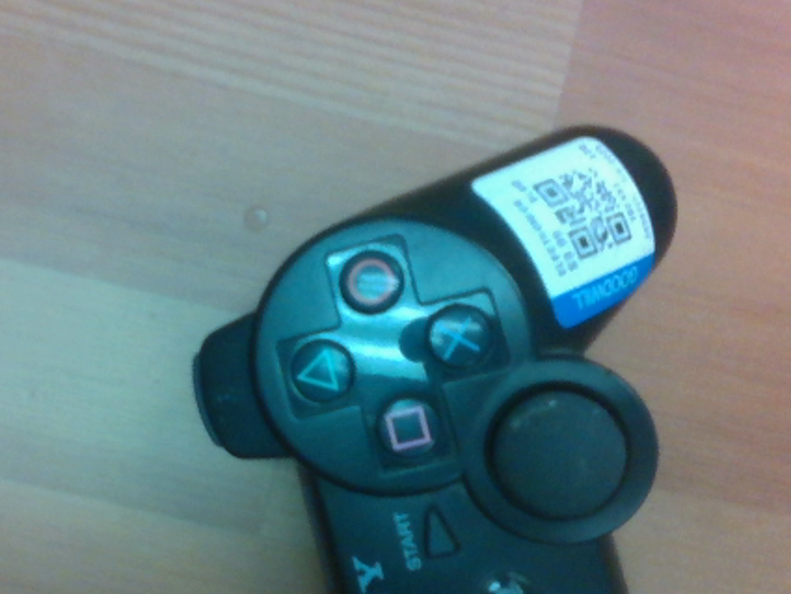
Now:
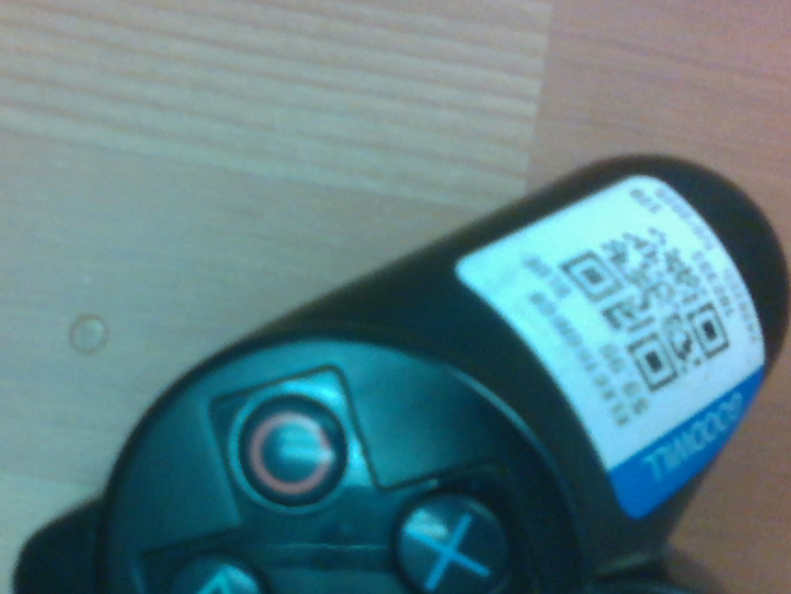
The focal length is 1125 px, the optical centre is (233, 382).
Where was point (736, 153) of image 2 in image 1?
[688, 131]
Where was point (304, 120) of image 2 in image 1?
[408, 90]
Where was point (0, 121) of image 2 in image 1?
[211, 78]
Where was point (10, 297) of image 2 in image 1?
[208, 191]
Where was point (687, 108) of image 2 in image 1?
[659, 100]
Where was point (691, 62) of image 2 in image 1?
[664, 70]
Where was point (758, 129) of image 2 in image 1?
[704, 117]
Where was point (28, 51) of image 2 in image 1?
[233, 33]
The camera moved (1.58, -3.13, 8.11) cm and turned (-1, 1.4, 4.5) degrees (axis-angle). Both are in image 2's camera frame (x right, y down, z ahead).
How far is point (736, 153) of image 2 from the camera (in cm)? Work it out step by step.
In image 1: (688, 131)
Lens distortion: small
Without the rotation = (688, 131) rotated by (1, -1.4, -4.5) degrees = (637, 79)
Parallax in x = 637 - 736 = -99 px
Pixels from centre = 637 - 233 = 404 px
Depth = (focal length * move right - pixels from centre * move ahead) / parallax = (1125 * 1.58 - 404 * 8.11) / (-99) = (1777.5 - 3276.44) / (-99) = -1498.94 / (-99) = 15.1 cm
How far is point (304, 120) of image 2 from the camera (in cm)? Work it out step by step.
In image 1: (408, 90)
Lens distortion: small
Without the rotation = (408, 90) rotated by (1, -1.4, -4.5) degrees = (357, 58)
Parallax in y = 58 - 120 = -62 px
Pixels from centre = 58 - 382 = -324 px
Depth = (focal length * move down - pixels from centre * move ahead) / parallax = (1125 * (-3.13) - (-324) * 8.11) / (-62) = (-3521.25 - (-2627.64)) / (-62) = -893.61 / (-62) = 14.4 cm
